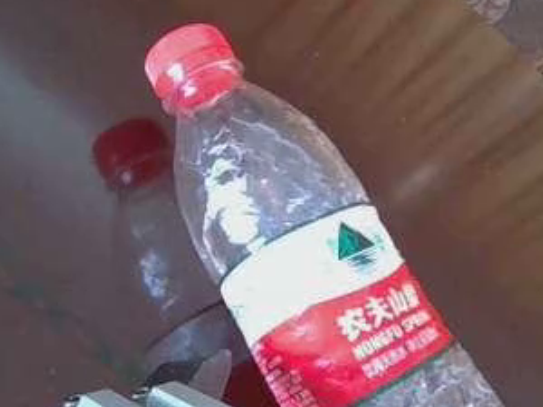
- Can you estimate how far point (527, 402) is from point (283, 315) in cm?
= 17.6
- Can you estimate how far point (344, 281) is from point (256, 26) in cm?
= 19.5
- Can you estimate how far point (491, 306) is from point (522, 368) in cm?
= 3.3
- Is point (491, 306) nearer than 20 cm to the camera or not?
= no
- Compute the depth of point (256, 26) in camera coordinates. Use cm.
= 36.1
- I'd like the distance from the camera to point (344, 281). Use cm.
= 20.2
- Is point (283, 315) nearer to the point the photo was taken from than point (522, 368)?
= yes
